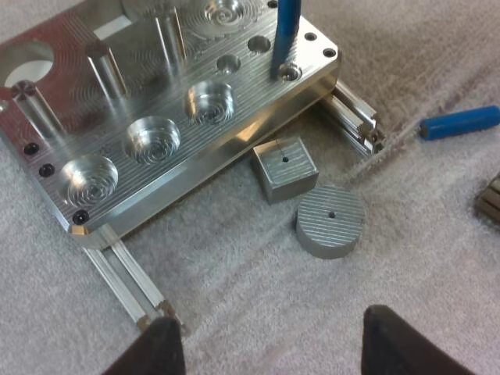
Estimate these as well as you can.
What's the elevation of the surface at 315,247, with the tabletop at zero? 0.018m
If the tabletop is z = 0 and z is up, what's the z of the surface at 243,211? 0.000m
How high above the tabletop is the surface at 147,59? 0.058m
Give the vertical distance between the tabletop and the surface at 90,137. 0.057m
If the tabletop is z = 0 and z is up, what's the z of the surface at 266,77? 0.057m
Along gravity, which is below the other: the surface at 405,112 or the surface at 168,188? the surface at 405,112
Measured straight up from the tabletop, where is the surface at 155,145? 0.053m
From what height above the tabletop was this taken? 0.344m
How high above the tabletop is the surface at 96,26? 0.040m
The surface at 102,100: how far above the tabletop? 0.058m
